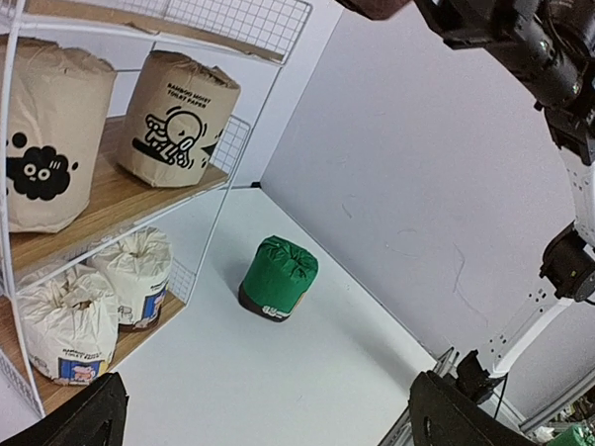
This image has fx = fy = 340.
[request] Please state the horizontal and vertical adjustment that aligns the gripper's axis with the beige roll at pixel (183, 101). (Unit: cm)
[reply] Left 8 centimeters and up 7 centimeters
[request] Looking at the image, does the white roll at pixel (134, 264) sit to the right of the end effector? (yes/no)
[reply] No
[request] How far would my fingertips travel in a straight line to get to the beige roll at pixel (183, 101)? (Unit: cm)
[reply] 26 centimeters
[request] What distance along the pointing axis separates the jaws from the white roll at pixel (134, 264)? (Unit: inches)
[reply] 11 inches
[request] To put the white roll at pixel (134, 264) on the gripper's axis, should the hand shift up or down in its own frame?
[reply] Down
